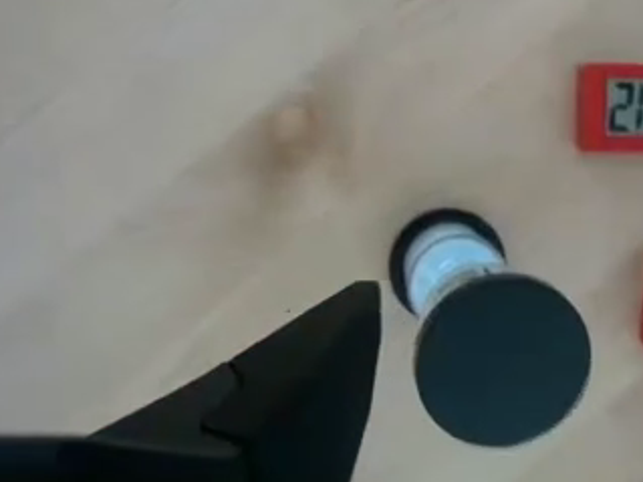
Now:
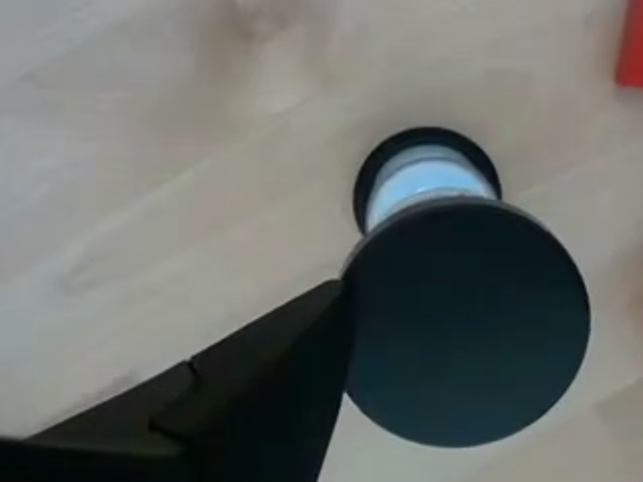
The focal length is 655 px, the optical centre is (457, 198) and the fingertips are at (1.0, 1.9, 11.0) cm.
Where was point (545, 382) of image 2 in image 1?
[561, 397]
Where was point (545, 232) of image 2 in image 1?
[549, 288]
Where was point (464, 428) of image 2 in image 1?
[505, 428]
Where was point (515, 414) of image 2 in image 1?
[542, 418]
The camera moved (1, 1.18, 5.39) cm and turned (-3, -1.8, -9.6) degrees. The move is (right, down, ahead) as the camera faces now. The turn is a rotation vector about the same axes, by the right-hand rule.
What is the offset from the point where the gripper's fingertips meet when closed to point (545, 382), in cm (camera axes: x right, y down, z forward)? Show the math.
Match in image 1: (561, 397)
Lens distortion: small, but the parallax is too slight for a reliable depth
Estimated depth ≈ 11.5 cm
Right of the camera = (x - centre x) × depth / focal length = (545 - 457) × 11.5 / 655 = 1.5 cm
Down from the camera = (y - centre y) × depth / focal length = (382 - 198) × 11.5 / 655 = 3.2 cm
Offset = (right, down, depth) - fingertips = (1.5, 3.2, 11.5) - (1.0, 1.9, 11.0) = (0.5, 1.3, 0.5) cm
Between the fingers? maybe
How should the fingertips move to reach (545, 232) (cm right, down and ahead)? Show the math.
Match in image 1: (549, 288)
Lens distortion: small
Corrected for the turn = (549, 288) rotated by (3, 1.8, 9.6) degrees = (556, 269)
Disparity in y = 269 - 232 = 37 px
Pixels from centre = 269 - 198 = 71 px
Depth = (focal length × move down - pixels from centre × move ahead) / disparity = (655 × 1.18 - 71 × 5.39) / 37 = (772.9 - 382.69) / 37 = 390.21 / 37 = 10.5 cm
Right of the camera = (x - centre x) × depth / focal length = (545 - 457) × 10.5 / 655 = 1.4 cm
Down from the camera = (y - centre y) × depth / focal length = (232 - 198) × 10.5 / 655 = 0.5 cm
Offset = (right, down, depth) - fingertips = (1.4, 0.5, 10.5) - (1.0, 1.9, 11.0) = (0.4, -1.4, -0.5) cm
Between the fingers? maybe
